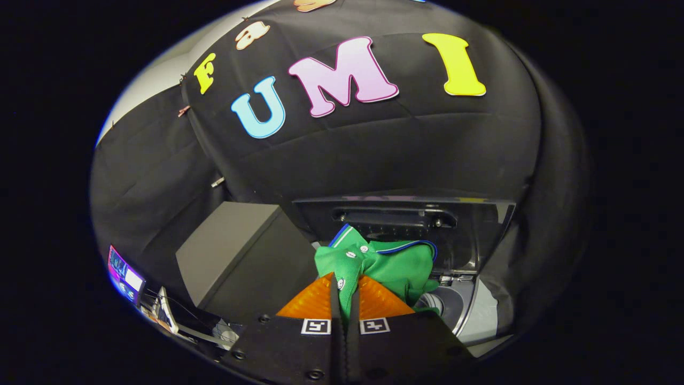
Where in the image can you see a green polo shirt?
[387,264]

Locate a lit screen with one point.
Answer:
[125, 278]

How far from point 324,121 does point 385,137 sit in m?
0.265

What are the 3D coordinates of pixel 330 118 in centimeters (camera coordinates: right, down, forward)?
(-6.4, -38.1, 64.5)

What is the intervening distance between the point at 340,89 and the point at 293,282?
744 millimetres

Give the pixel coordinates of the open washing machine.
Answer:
(483,316)

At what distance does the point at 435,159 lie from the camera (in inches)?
23.82

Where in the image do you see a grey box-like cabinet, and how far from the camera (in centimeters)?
[232,256], 27.2 centimeters

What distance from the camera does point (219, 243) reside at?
1.079 ft

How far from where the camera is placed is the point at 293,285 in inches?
15.51

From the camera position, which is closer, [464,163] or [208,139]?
[464,163]

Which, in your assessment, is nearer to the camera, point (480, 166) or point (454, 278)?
point (454, 278)

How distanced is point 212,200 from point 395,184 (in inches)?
53.44

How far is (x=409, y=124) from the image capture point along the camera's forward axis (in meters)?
0.550

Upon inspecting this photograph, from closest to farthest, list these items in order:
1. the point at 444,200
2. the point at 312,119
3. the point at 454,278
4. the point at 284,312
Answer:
1. the point at 284,312
2. the point at 444,200
3. the point at 454,278
4. the point at 312,119

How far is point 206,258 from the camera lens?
0.292 metres

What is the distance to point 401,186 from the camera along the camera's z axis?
757mm

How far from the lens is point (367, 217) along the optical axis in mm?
277

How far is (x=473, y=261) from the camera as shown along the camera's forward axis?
0.780ft

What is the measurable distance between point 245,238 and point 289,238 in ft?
0.385

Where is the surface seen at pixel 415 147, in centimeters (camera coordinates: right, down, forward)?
(26.6, -22.8, 60.9)
